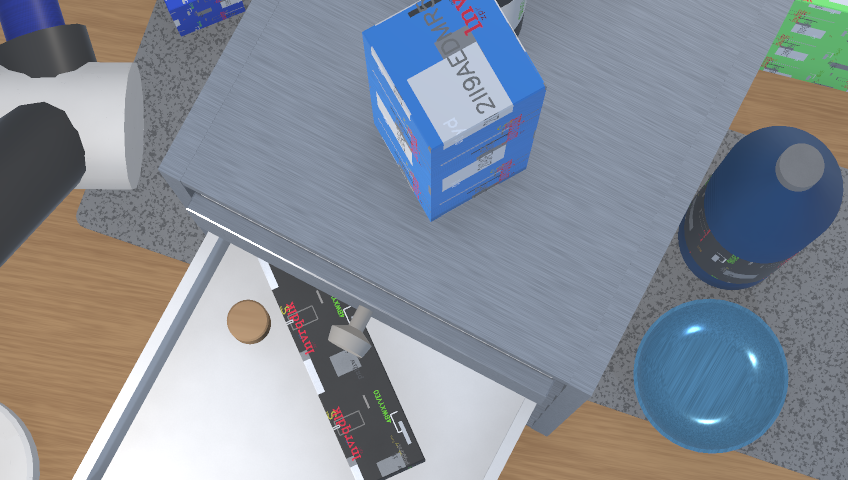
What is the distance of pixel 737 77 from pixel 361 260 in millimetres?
253

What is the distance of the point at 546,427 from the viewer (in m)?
1.511

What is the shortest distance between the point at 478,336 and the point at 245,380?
22.7 cm

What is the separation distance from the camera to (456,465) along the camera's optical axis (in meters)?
1.314

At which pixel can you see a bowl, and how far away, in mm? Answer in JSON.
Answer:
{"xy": [710, 376], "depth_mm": 1594}

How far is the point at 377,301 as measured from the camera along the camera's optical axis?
46.44 inches

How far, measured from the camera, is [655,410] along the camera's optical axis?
1577 mm

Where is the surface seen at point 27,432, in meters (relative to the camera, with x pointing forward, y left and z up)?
(1.578, 0.320, -0.155)

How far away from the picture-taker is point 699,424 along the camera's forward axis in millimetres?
1585

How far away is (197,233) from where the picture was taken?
63.67 inches

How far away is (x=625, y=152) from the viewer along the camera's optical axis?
3.857 feet

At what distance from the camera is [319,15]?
46.82 inches

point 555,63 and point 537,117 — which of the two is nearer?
point 537,117

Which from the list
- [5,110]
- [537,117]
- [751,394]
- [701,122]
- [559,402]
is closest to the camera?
[537,117]

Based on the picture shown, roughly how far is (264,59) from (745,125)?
1.892 feet

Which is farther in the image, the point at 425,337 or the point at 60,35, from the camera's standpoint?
the point at 60,35

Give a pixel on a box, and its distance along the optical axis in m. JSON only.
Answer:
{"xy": [347, 381], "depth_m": 1.285}

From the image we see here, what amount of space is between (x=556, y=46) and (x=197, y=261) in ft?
0.921

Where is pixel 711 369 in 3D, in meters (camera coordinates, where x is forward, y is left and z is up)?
(1.595, -0.234, -0.106)
